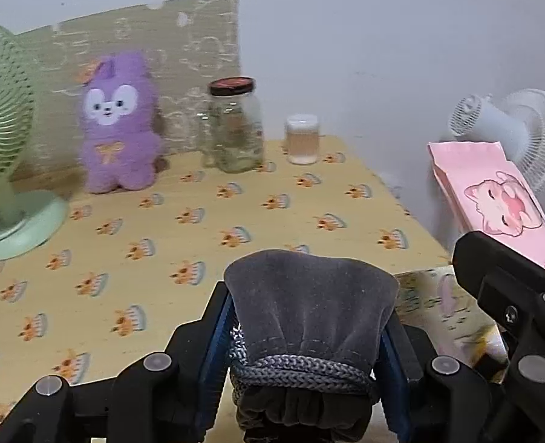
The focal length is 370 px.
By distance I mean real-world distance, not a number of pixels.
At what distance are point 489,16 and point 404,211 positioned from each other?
0.574 m

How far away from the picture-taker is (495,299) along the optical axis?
8.2 centimetres

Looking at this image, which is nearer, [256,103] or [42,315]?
[42,315]

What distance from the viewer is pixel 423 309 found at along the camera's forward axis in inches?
9.56

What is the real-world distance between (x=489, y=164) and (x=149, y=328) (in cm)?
31.8

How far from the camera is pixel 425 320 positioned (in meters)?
0.248

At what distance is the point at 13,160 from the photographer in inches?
15.30

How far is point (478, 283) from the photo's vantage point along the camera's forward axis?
99mm

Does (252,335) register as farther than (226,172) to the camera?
No

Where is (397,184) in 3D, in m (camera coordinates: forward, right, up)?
(0.836, 0.292, 0.084)

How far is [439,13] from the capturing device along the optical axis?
24.63 inches

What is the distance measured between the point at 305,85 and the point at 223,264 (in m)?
0.408

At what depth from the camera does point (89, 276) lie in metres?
0.399

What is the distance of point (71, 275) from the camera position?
40.3 cm

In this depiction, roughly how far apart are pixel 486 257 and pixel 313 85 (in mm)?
627

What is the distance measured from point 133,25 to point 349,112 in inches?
17.47

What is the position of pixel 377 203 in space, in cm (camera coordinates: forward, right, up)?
(48.9, 14.2, 2.4)

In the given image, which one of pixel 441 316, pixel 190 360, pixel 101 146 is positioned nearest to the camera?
pixel 190 360

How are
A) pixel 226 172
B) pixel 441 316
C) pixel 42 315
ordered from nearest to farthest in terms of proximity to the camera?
pixel 441 316, pixel 42 315, pixel 226 172

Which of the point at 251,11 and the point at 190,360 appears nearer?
the point at 190,360

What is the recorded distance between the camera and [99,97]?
51.8cm

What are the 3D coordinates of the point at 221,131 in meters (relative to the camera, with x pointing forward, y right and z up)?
(0.557, -0.080, 0.137)

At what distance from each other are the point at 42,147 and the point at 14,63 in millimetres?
302
